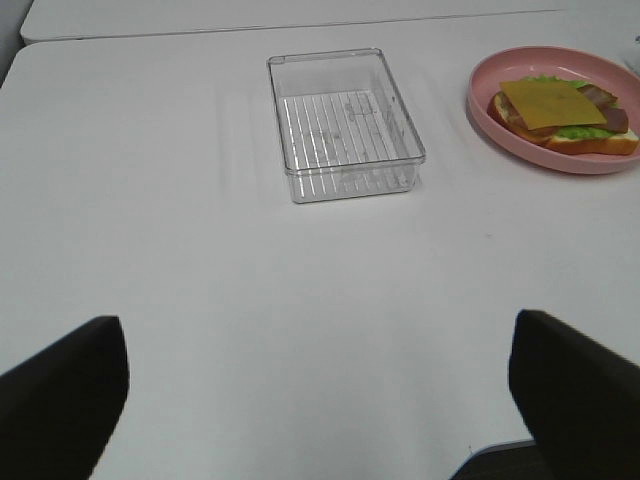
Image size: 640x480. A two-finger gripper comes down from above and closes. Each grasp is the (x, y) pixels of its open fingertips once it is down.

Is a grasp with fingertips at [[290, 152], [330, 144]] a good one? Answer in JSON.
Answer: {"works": false, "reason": "too_narrow"}

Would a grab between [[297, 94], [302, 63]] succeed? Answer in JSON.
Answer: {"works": false, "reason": "off_balance"}

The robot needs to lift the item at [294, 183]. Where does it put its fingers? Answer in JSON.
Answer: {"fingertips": [[265, 147], [297, 144]]}

